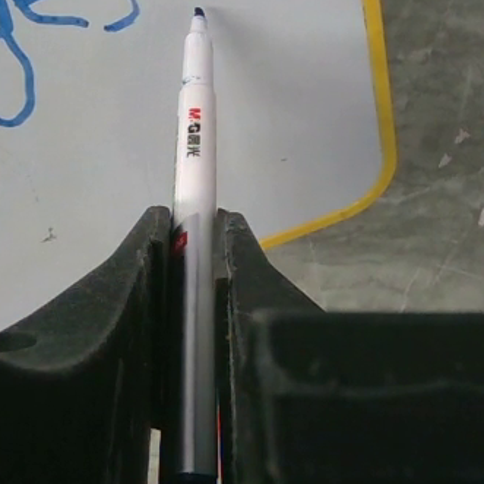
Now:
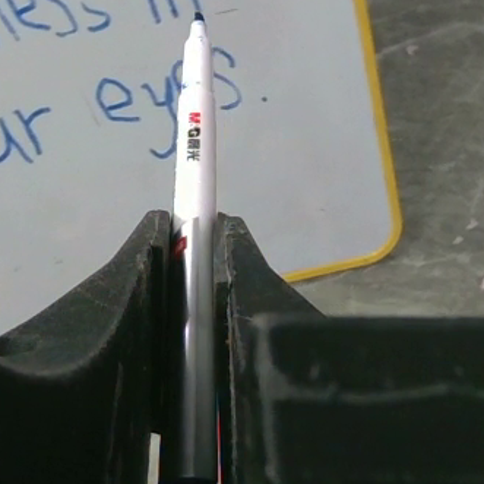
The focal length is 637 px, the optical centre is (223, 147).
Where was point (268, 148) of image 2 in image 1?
hidden
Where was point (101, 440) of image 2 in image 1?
on the gripper
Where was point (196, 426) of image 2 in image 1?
moved
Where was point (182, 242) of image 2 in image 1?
moved
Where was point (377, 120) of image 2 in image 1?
[366, 29]
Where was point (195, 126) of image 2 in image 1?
moved
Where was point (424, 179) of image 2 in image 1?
[393, 74]
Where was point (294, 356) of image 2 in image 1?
on the gripper
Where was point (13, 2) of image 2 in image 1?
out of view
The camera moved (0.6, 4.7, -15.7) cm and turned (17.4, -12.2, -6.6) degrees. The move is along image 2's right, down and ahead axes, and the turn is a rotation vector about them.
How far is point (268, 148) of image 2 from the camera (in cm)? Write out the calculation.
Match in image 1: hidden, so can't triangulate
Estimated depth ~ 36.2 cm
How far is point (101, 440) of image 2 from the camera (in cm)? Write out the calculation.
Match in image 1: it moves with the camera, so can't triangulate
Estimated depth ~ 6.7 cm
